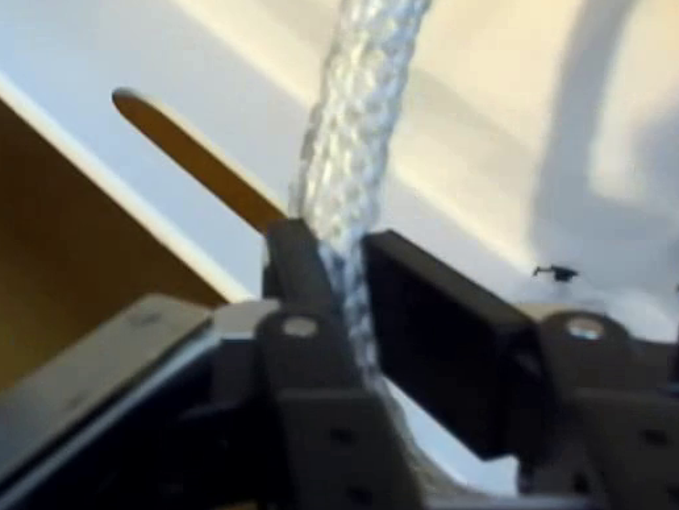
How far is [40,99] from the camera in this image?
27.2cm

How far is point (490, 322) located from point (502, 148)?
0.243 m

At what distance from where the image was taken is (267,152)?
0.352 meters

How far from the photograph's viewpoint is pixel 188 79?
36.2 centimetres

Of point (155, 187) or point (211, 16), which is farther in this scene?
point (211, 16)

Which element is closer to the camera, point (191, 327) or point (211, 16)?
point (191, 327)

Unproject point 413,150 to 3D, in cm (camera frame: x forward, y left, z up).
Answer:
(38.5, -2.8, 4.1)

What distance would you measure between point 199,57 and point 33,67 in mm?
103

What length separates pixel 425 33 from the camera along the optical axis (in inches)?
14.81

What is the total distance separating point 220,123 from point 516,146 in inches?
4.37

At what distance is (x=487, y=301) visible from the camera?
0.477 feet

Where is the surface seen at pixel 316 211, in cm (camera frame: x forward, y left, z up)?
(16.8, 0.4, 0.8)

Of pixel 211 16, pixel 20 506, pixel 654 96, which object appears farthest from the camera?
pixel 211 16

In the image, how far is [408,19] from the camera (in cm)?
16.5

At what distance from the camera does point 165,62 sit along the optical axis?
36.4 centimetres

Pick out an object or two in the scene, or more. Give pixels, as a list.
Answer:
- rope (387, 16)

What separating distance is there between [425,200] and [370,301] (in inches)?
8.70

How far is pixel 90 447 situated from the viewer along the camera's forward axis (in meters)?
0.101
